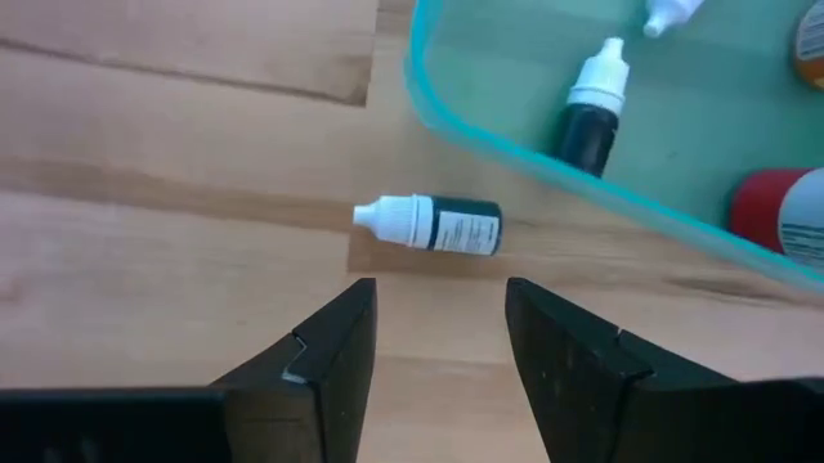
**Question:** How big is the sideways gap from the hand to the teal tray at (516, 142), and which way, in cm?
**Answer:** Right by 2.8cm.

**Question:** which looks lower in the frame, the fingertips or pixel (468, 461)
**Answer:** Pixel (468, 461).

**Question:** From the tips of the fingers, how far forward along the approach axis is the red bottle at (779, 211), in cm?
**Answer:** 4.3cm.

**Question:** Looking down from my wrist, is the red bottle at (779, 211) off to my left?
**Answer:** No.

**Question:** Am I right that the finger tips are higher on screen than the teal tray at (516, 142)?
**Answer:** No.

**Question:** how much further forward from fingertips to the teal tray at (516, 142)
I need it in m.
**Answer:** 0.058m.

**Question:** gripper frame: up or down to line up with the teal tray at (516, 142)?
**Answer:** Up.

